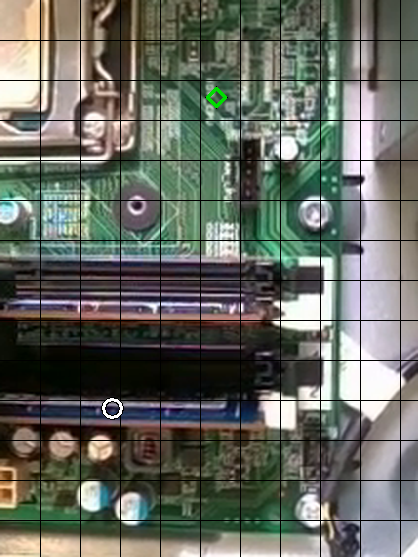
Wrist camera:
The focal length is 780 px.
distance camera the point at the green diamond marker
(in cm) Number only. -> 18.8
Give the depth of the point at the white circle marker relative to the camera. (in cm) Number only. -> 16.8
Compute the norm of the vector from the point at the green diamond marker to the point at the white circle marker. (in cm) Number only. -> 7.9
